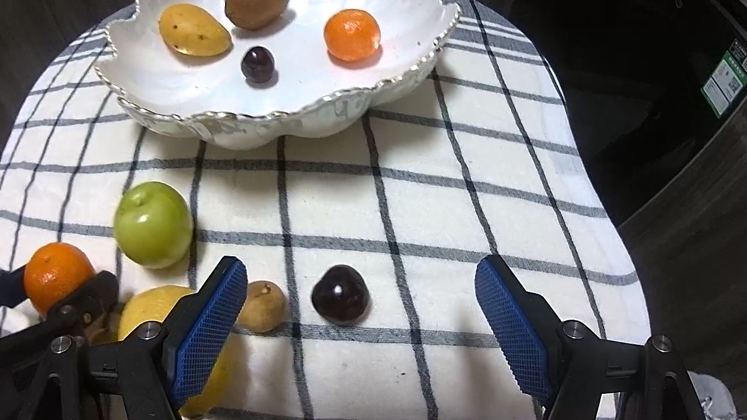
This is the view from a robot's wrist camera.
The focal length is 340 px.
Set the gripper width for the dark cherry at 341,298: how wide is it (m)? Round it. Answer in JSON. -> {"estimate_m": 0.03}
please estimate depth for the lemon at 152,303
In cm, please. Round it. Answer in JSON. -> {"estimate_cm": 12}
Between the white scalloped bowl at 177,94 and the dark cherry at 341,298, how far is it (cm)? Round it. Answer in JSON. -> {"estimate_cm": 21}
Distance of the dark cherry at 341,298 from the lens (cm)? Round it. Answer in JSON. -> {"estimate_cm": 16}
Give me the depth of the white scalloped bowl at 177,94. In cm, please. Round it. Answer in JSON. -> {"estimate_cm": 25}
